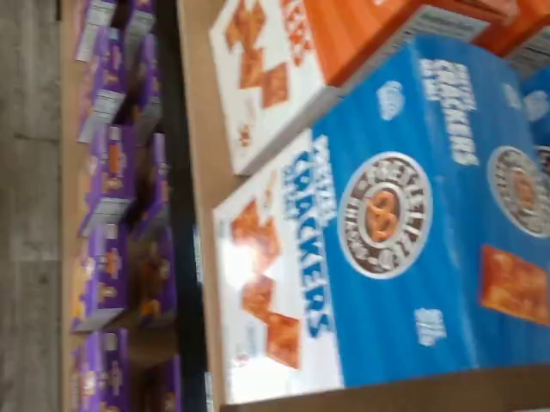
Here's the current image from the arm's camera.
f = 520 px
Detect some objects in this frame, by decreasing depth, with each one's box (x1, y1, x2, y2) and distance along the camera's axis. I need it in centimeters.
- purple snack box: [125, 0, 156, 69], 105.1 cm
- purple snack box: [75, 0, 118, 62], 102.5 cm
- purple snack box: [133, 33, 162, 146], 99.7 cm
- purple snack box: [134, 134, 169, 240], 95.0 cm
- purple snack box: [77, 27, 127, 142], 90.9 cm
- purple snack box: [139, 228, 177, 327], 89.8 cm
- purple snack box: [79, 125, 135, 237], 85.9 cm
- purple snack box: [159, 355, 181, 412], 81.2 cm
- purple snack box: [73, 224, 128, 331], 79.7 cm
- purple snack box: [81, 330, 130, 412], 74.8 cm
- orange cracker box: [211, 0, 515, 174], 35.6 cm
- orange cracker box: [477, 0, 550, 77], 31.9 cm
- blue pretzel cracker box: [214, 36, 550, 403], 22.1 cm

